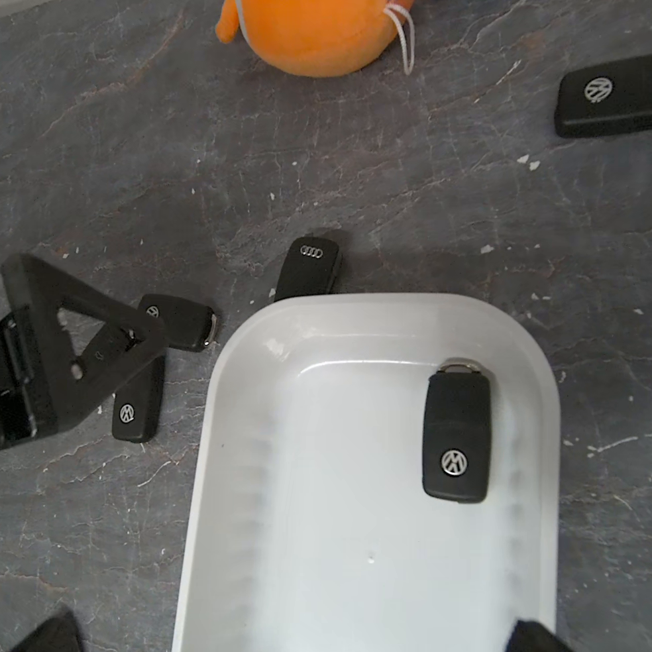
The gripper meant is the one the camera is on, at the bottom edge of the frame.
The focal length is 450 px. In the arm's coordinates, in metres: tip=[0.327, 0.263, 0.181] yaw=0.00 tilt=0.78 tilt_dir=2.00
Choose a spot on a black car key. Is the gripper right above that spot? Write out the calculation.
Black car key: pixel (456, 410)
Where the gripper would land: (414, 554)
Offset right in the picture: about 0.028 m
Offset up in the picture: about 0.070 m
Picture right, in the arm's axes = (cos(yaw), sin(yaw)) = (cos(0.00), sin(0.00)) = (1.000, 0.000)
Picture up, in the arm's axes = (-sin(yaw), cos(yaw)) = (0.000, 1.000)
Move = offset right * picture right + offset up * picture up = 0.028 * (1.000, 0.000) + 0.070 * (0.000, 1.000) = (0.028, 0.070) m
Target = tip + move = (0.327, 0.263) + (0.028, 0.070) = (0.355, 0.333) m
Length of the move = sqrt(0.028^2 + 0.070^2) = 0.075 m
Lined up (within 0.02 m)? 0.075 >= 0.02, so no
